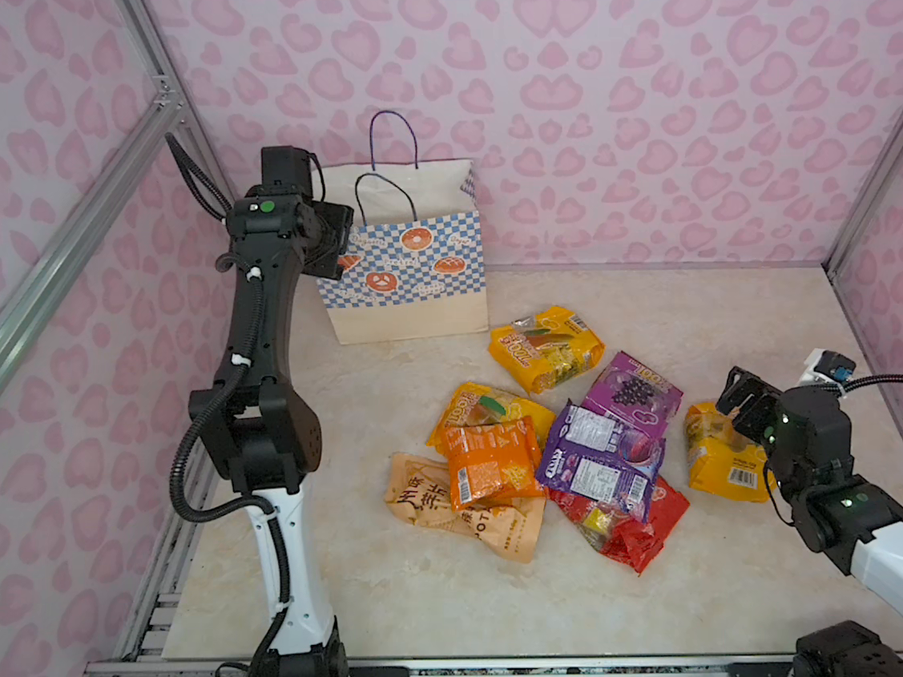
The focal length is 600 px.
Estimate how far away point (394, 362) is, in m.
1.083
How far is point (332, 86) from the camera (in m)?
0.959
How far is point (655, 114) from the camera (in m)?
1.012
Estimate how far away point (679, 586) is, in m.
0.841
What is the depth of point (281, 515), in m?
0.609
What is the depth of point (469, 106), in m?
0.998
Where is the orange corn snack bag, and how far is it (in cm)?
(489, 464), 84.9 cm
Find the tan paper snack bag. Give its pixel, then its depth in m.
(417, 490), 0.864 m
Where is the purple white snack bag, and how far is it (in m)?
(590, 457), 0.879 m
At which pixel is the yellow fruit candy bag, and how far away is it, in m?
(470, 404), 0.958 m
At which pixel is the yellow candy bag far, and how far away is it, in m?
(546, 348), 1.033 m
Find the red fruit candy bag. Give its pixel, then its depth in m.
(631, 540), 0.840 m
